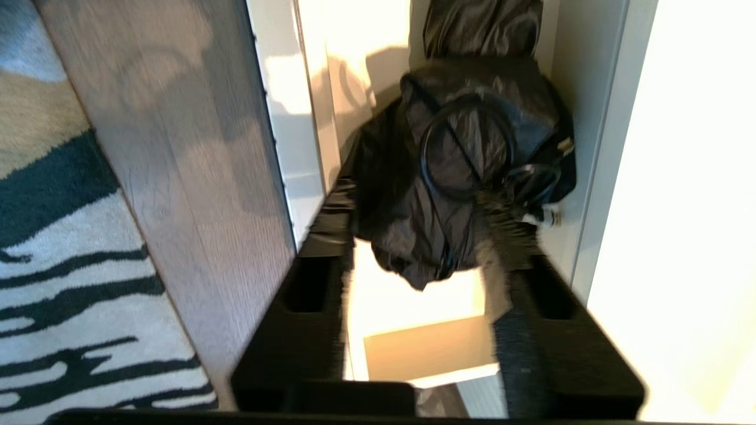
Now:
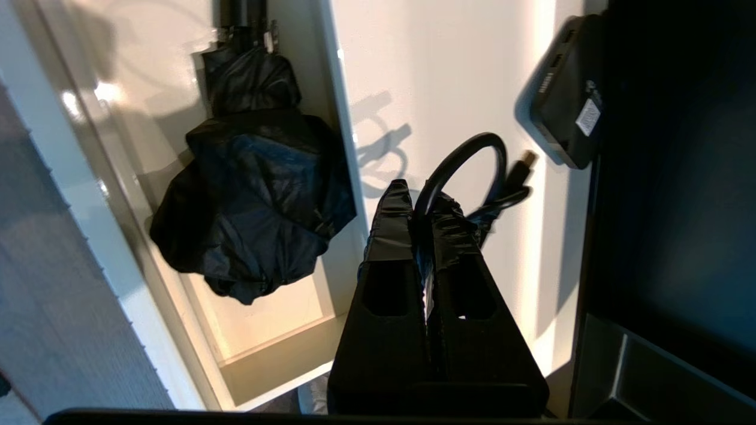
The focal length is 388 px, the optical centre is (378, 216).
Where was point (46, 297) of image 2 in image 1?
[201, 218]
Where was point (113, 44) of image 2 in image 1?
out of view
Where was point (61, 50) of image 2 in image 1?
out of view
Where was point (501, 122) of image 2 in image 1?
out of view
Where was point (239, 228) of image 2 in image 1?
[434, 201]
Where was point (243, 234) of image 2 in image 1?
[437, 208]
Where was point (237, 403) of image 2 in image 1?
hidden
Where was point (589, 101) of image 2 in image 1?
out of view
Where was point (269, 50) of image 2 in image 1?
out of view
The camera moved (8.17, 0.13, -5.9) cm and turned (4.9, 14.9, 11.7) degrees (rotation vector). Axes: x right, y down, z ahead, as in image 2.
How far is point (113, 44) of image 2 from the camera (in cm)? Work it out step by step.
Same point in image 1: out of view, so can't triangulate
Depth by eye: about 29.6 cm
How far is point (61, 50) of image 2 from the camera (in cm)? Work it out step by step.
Same point in image 1: out of view, so can't triangulate
Depth by eye: about 22.5 cm
